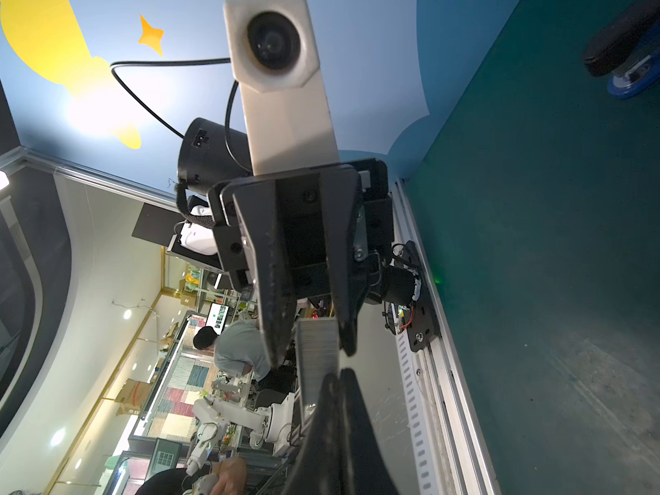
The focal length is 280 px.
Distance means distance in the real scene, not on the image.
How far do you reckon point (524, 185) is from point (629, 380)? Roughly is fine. 0.22 metres
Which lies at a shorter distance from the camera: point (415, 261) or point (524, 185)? point (524, 185)
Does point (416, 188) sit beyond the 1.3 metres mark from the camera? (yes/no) no
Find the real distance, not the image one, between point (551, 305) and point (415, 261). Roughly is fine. 0.26 metres
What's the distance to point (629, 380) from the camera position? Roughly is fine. 0.22 metres
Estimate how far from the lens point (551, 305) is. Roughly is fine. 0.29 metres
